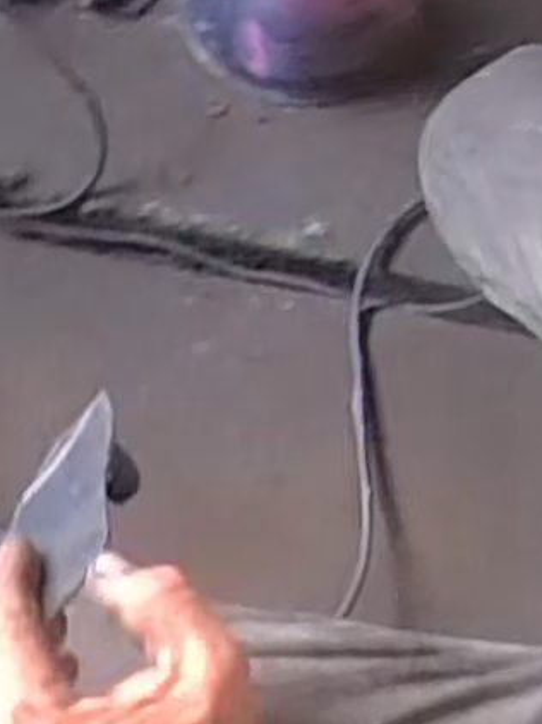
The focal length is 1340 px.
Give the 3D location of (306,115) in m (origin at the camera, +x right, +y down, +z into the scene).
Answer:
(0.022, -0.157, 0.868)

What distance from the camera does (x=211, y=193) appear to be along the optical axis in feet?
2.761

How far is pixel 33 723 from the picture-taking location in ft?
1.248

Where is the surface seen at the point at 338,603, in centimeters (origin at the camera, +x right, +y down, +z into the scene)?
(3.9, 13.7, 76.0)

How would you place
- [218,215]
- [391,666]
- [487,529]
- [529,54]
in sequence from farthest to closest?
1. [218,215]
2. [487,529]
3. [529,54]
4. [391,666]

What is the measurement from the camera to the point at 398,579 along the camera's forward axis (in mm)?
747

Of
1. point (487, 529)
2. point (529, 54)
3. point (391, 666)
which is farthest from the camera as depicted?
point (487, 529)

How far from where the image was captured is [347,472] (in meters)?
0.787

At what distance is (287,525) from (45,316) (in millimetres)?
196

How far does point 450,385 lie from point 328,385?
2.87 inches

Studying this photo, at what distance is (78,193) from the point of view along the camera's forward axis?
84.1cm

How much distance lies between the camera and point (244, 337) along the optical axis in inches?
32.16

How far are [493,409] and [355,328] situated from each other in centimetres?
9.5

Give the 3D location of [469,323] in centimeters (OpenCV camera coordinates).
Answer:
(11.9, -2.3, 81.0)

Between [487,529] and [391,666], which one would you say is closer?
[391,666]

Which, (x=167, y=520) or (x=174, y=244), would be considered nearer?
(x=167, y=520)

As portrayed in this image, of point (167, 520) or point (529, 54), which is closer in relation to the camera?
point (529, 54)

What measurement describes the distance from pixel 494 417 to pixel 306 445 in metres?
0.111

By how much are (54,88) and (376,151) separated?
0.205 meters

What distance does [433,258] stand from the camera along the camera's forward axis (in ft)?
2.702

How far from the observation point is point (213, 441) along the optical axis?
78.8cm

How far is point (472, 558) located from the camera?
29.63 inches

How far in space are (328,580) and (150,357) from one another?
0.556ft
